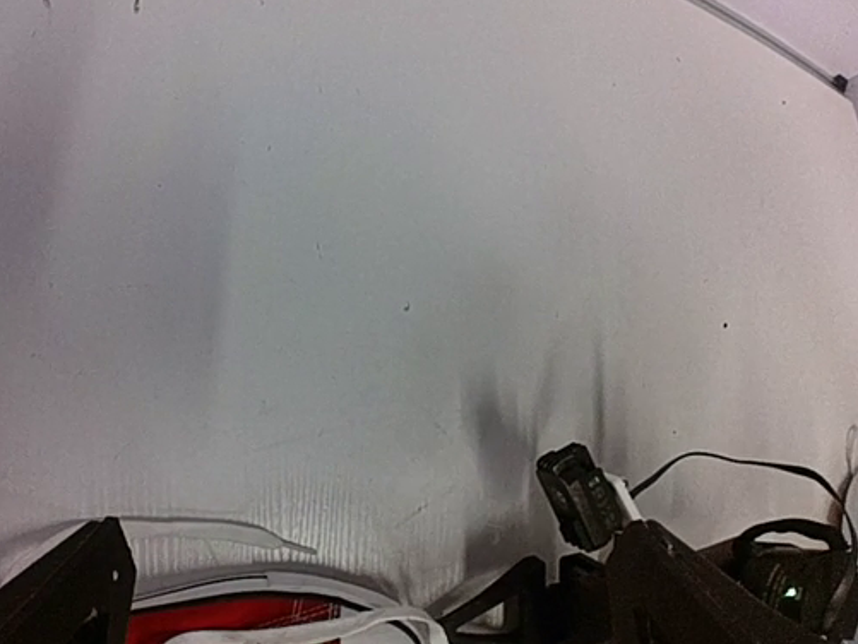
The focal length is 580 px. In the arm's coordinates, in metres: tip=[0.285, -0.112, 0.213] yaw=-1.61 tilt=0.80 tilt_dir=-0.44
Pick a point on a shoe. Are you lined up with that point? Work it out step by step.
Shoe: at (252, 629)
Where the gripper would land if lowered vertically: (225, 468)
Error right in the image ~ 0.007 m
Error up in the image ~ -0.078 m
Image right, in the arm's axes = (cos(yaw), sin(yaw)) = (cos(-1.61), sin(-1.61)) = (-0.039, -0.999)
Image up, in the arm's axes = (-sin(yaw), cos(yaw)) = (0.999, -0.039)
Move = error right * image right + error up * image up = 0.007 * (-0.039, -0.999) + (-0.078) * (0.999, -0.039) = (-0.078, -0.004) m
Goal = tip + move = (0.285, -0.112) + (-0.078, -0.004) = (0.207, -0.116) m
Distance to move = sqrt((-0.078)**2 + (-0.004)**2) = 0.078 m
Lined up (within 0.02 m)? 0.078 >= 0.02, so no
